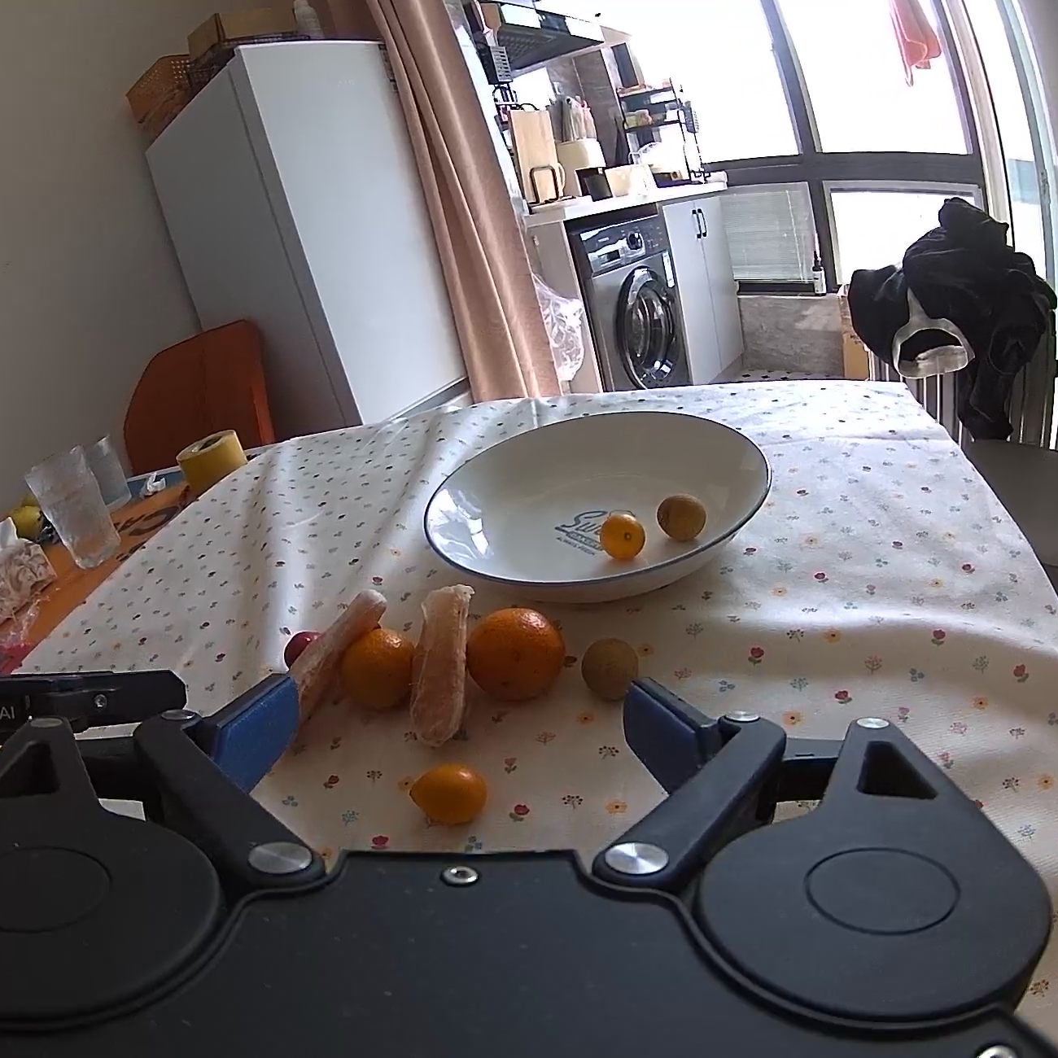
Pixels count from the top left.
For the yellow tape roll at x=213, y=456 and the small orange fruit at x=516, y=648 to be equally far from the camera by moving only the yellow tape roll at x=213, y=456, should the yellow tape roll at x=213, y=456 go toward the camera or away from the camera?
toward the camera
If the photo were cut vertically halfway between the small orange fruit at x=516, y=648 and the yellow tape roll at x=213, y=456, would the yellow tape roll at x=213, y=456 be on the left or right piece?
left
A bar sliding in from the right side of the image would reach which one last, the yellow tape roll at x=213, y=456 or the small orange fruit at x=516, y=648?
the yellow tape roll
